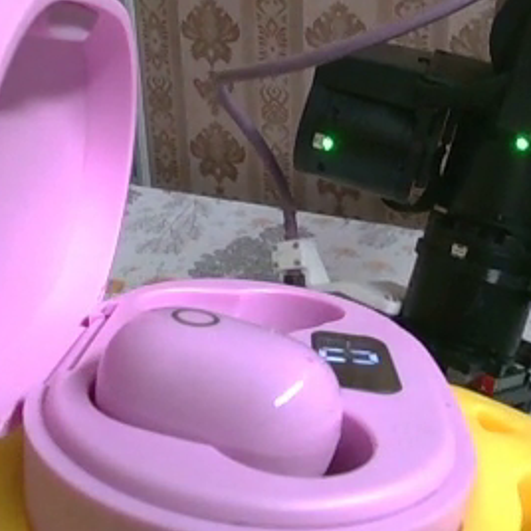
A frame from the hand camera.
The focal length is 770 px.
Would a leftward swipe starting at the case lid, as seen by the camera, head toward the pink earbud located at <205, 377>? No.
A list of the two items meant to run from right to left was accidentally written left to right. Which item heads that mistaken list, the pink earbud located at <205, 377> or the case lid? The case lid.
